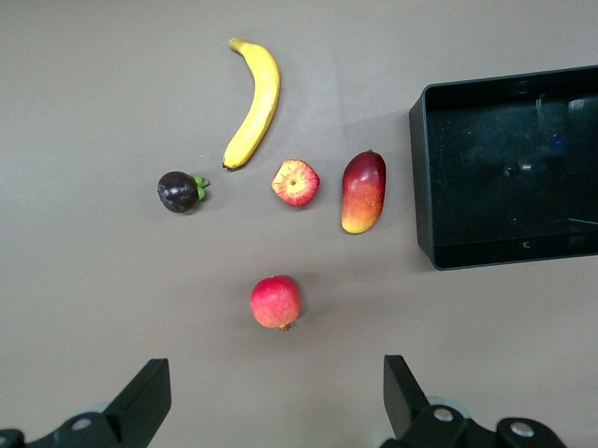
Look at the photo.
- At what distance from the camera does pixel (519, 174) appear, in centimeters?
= 55.7
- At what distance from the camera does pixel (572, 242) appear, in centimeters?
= 52.6
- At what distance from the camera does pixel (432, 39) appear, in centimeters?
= 53.1
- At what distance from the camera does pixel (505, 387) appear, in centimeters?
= 61.7
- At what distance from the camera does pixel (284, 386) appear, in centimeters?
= 62.9
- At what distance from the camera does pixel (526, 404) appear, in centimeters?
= 62.1
